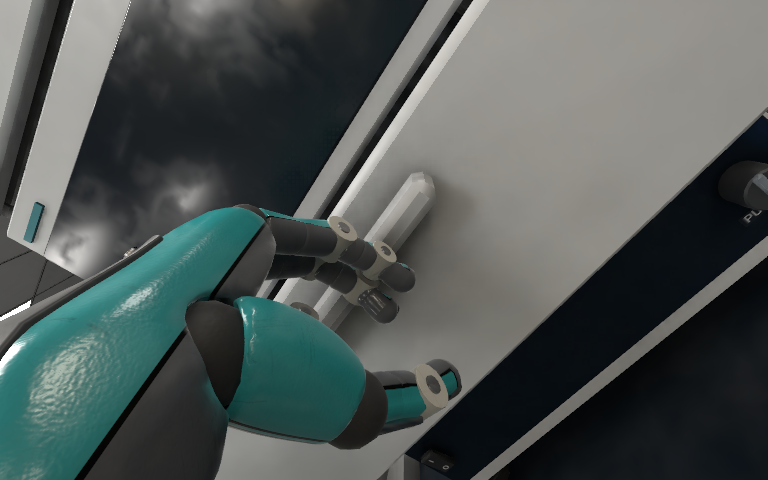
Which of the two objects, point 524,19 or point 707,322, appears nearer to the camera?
point 524,19

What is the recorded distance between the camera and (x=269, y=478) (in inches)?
8.21

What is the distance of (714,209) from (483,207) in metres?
0.23

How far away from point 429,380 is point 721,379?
0.32 metres

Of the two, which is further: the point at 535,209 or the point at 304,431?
the point at 535,209

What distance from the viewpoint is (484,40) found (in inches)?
4.76

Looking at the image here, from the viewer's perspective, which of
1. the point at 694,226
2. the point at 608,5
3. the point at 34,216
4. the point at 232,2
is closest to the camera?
the point at 608,5

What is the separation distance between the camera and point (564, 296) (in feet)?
0.51

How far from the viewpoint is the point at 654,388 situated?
0.31 meters

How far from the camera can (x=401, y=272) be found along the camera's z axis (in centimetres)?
11.9

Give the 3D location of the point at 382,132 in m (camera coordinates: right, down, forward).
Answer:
(-0.002, -0.150, 0.515)

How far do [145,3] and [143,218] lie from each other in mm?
147

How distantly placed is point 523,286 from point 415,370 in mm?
84

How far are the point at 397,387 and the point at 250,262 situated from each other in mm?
40

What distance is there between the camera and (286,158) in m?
0.26

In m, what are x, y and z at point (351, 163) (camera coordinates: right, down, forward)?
(-0.023, -0.055, 0.265)

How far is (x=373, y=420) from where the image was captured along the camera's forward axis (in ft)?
0.22

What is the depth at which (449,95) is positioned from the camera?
0.13 m

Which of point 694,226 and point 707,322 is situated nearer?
point 694,226

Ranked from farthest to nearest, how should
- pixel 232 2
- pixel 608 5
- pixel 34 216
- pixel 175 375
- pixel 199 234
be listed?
pixel 34 216, pixel 232 2, pixel 608 5, pixel 199 234, pixel 175 375

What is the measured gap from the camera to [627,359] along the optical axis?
0.31 metres

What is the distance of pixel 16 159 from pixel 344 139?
0.892 feet

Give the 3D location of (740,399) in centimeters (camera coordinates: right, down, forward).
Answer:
(25.1, 11.2, 26.0)
